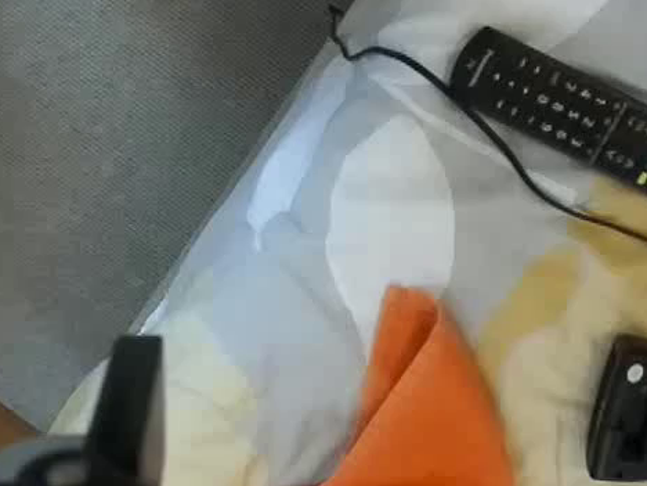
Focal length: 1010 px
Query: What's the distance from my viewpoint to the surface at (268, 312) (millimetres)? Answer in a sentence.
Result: The distance between the lens and the surface at (268, 312) is 722 mm.
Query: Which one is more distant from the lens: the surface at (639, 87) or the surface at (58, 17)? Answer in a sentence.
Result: Of the pair the surface at (639, 87) and the surface at (58, 17), the one farther out is the surface at (58, 17).
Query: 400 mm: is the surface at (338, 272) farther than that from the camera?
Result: Yep
